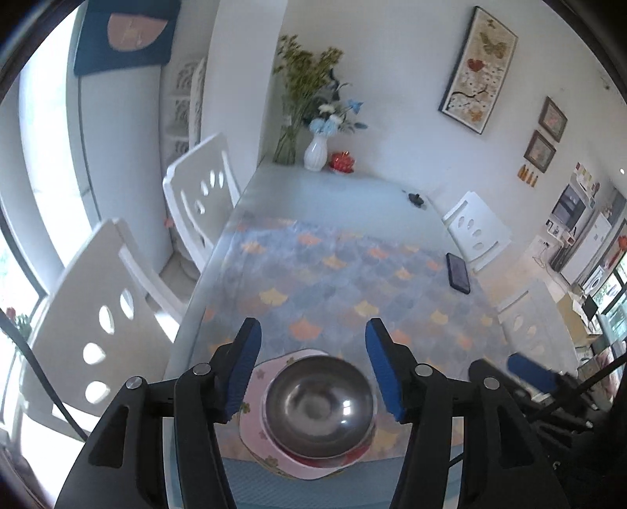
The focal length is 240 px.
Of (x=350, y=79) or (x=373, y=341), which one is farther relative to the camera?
(x=350, y=79)

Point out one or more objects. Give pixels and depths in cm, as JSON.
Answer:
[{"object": "white vase", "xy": [316, 152], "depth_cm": 87.7}, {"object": "steel bowl", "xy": [319, 407], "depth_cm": 23.6}, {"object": "dark phone", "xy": [458, 271], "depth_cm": 64.7}, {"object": "fan-patterned cloth", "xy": [353, 282], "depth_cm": 53.1}, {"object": "pink square flowered plate", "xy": [252, 431], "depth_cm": 24.2}]

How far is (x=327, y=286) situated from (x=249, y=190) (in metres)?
0.425

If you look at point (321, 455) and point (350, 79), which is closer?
point (321, 455)

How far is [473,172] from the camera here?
971mm

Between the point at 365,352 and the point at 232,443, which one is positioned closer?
the point at 232,443

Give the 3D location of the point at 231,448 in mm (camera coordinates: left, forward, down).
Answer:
(111, 247, 259)

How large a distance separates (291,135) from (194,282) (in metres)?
0.976

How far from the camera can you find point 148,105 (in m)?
0.685

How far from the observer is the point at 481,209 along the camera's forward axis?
79.4 centimetres

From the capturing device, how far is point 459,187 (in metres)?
1.039

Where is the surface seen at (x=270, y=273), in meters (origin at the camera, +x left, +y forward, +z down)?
(0.083, 0.496, 0.024)

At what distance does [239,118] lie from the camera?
0.715 meters

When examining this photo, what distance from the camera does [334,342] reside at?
413mm

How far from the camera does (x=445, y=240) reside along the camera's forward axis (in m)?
0.790

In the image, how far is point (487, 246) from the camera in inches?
29.04

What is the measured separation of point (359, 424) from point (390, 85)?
1073 mm

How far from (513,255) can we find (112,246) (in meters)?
2.104
